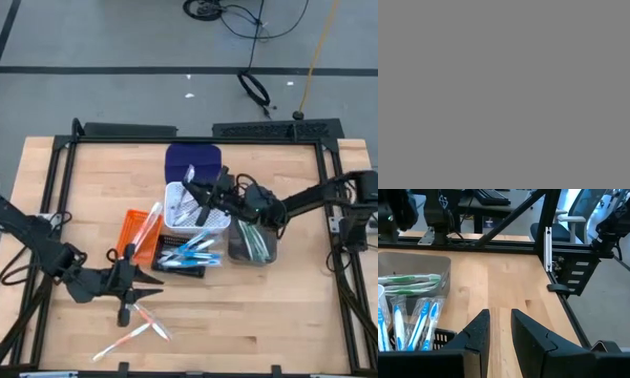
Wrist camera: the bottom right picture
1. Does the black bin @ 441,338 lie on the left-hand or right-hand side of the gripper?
left
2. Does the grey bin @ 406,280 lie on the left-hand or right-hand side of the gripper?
left
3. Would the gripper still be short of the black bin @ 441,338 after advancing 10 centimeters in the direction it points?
yes
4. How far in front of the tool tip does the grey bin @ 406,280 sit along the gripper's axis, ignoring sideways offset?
29.0 centimeters
